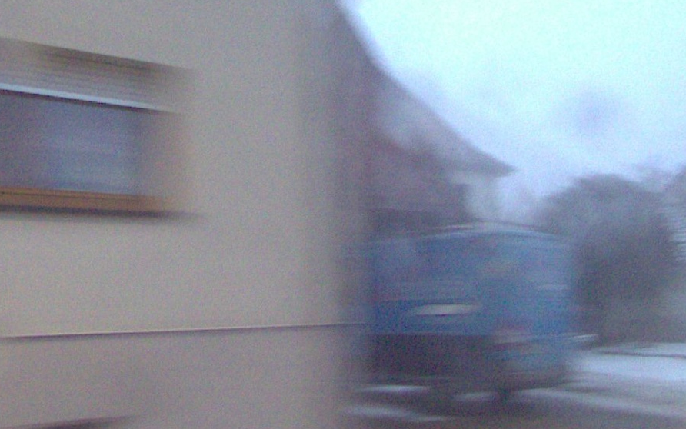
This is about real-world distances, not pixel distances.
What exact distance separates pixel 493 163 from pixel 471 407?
21.5 m

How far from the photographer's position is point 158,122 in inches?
256

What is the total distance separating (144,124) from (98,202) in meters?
0.88

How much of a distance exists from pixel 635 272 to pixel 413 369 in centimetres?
1016

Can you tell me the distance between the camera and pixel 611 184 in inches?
718

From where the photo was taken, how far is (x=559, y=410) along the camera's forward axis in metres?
10.1

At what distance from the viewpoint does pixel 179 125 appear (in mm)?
6396

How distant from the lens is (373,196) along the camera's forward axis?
16.5 meters

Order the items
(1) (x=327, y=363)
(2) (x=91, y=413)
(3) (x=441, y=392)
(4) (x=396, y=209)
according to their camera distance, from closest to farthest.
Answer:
(2) (x=91, y=413) → (1) (x=327, y=363) → (3) (x=441, y=392) → (4) (x=396, y=209)

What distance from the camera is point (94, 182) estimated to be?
21.1 feet

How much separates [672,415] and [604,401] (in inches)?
56.0

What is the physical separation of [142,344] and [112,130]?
1.85 m

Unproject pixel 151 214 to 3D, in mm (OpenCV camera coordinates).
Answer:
(-1607, 0, 6359)

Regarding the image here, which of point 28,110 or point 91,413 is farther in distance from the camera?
point 28,110

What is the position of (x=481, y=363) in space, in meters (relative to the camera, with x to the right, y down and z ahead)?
(1.71, 1.76, 9.22)

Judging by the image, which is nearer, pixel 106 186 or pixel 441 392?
pixel 106 186

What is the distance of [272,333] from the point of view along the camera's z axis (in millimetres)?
6736

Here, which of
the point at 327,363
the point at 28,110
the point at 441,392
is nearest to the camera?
the point at 28,110

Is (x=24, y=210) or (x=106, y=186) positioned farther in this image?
(x=106, y=186)

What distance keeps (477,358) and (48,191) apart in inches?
216

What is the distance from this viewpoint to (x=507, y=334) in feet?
30.1

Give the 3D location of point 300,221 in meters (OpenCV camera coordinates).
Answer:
(-0.39, 0.07, 7.02)

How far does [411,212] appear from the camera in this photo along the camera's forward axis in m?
18.4
